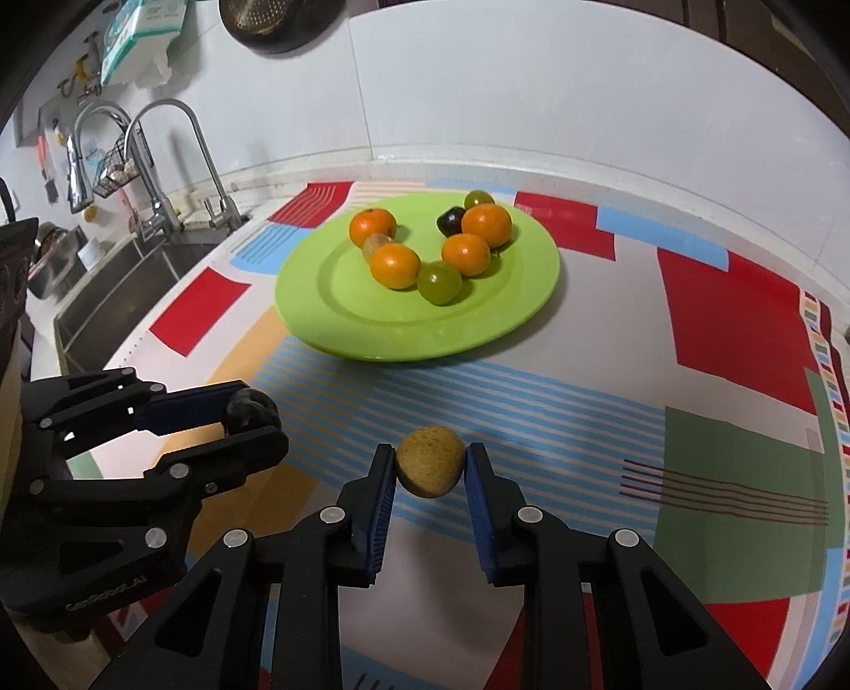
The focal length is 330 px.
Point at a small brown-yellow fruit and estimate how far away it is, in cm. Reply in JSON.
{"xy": [429, 468], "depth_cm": 10.5}
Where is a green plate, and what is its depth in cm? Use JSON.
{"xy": [510, 319], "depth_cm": 18.2}
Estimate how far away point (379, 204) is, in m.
0.301
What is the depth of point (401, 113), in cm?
29.0
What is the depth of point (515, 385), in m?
0.177
